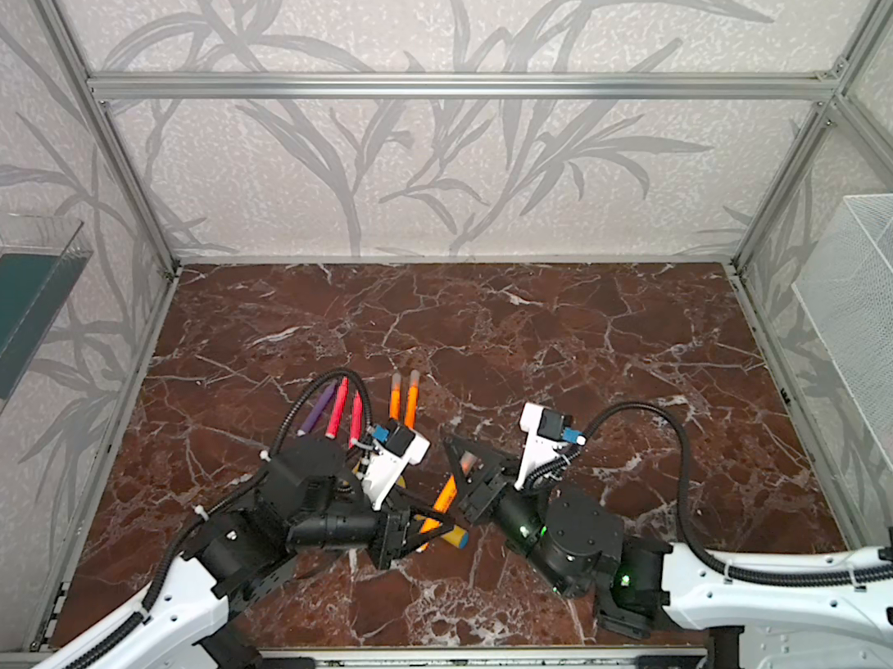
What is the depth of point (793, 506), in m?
0.912
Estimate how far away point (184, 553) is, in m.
0.545
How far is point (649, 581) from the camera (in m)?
0.565
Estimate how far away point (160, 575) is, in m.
0.522
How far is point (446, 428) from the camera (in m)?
0.998
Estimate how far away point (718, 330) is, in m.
1.133
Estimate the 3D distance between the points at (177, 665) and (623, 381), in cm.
78.2
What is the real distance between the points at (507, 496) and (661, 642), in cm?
36.1
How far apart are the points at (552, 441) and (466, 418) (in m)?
0.383
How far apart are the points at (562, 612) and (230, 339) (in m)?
0.718
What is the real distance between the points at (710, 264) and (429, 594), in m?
0.879
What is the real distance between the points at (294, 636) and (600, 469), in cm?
50.7
